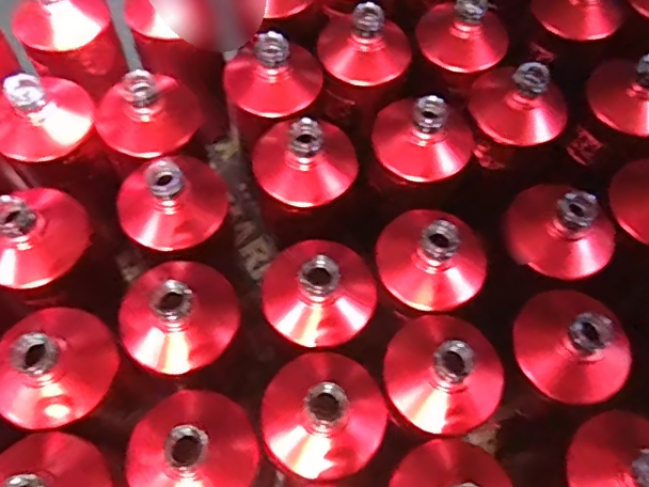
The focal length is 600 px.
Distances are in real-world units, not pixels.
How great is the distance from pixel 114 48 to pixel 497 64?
351mm

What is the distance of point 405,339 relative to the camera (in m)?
0.425

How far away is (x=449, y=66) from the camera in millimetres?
524

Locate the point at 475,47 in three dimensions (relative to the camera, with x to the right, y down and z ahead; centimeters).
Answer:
(13.3, -17.2, 52.7)

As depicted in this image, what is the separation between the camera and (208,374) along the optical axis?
559 millimetres

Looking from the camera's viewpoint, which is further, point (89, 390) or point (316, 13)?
point (316, 13)

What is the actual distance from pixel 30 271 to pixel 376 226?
0.317 metres

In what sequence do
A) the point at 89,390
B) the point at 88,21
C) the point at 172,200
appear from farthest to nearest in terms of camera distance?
the point at 88,21, the point at 172,200, the point at 89,390

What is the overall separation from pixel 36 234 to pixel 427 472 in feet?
1.050

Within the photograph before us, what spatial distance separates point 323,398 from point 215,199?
185 millimetres

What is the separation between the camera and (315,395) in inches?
14.78

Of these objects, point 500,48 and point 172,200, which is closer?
point 172,200

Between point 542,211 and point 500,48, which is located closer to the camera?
point 542,211

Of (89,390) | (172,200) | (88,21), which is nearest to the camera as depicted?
(89,390)

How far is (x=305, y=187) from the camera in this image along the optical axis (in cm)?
47.1

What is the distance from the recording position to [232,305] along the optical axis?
1.421 ft

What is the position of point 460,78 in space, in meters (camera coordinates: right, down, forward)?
(0.120, -0.145, 0.526)

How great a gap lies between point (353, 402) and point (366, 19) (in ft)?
1.023

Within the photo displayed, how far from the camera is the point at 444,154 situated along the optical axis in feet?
1.604

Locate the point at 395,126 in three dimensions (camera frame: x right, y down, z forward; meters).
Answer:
(0.060, -0.099, 0.509)

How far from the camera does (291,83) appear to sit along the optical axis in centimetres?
51.1

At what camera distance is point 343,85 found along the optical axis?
20.43 inches

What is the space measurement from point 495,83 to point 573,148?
9.8cm
